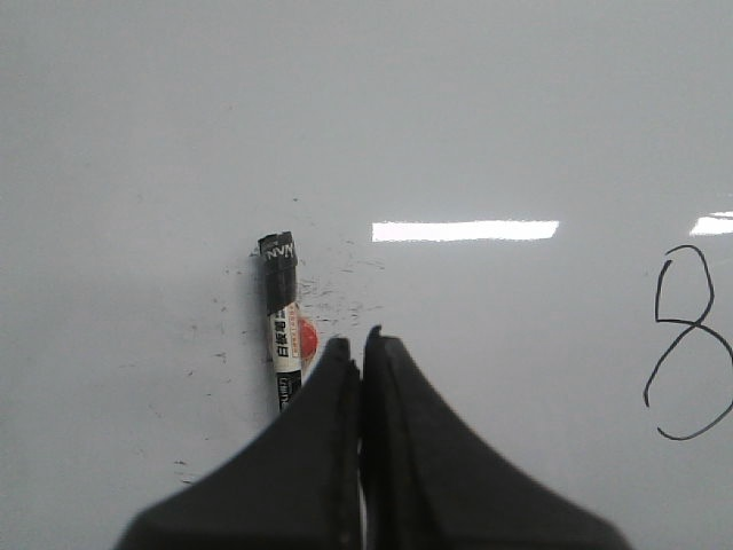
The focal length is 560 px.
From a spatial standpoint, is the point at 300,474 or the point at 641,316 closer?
the point at 300,474

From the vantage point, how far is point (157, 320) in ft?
1.14

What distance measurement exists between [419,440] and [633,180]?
335 millimetres

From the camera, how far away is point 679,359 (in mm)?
362

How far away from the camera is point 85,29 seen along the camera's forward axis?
1.140ft

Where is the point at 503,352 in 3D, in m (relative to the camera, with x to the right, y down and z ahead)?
(0.086, 0.065, 0.358)

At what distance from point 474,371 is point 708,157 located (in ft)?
0.67

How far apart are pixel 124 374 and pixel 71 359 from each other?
0.03 m

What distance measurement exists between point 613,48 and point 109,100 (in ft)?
1.04

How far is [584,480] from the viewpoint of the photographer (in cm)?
35.9

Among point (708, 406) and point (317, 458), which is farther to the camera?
point (708, 406)

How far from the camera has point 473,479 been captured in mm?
69

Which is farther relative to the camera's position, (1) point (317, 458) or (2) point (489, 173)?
(2) point (489, 173)

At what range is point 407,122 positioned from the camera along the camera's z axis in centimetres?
35.6

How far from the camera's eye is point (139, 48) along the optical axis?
0.35 metres

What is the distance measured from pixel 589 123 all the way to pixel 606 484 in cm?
23.0

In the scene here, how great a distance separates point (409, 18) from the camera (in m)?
0.36

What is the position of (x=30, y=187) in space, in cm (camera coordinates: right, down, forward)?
(-20.5, -3.8, 34.4)

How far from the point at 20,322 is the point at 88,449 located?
0.09m

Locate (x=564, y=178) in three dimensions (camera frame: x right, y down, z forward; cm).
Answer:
(12.6, -4.6, 36.1)

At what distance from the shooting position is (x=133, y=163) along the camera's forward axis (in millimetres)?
348
